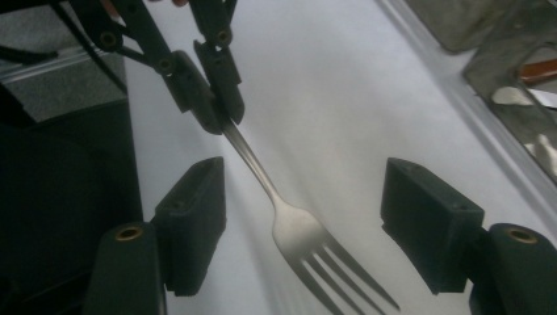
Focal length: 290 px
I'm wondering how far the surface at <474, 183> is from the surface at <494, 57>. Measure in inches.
3.5
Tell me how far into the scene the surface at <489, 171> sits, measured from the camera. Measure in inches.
7.7
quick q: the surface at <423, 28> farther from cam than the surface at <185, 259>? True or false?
true
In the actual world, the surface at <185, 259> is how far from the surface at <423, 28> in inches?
11.0
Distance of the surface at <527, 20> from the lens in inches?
6.7
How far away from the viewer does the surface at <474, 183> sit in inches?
7.5
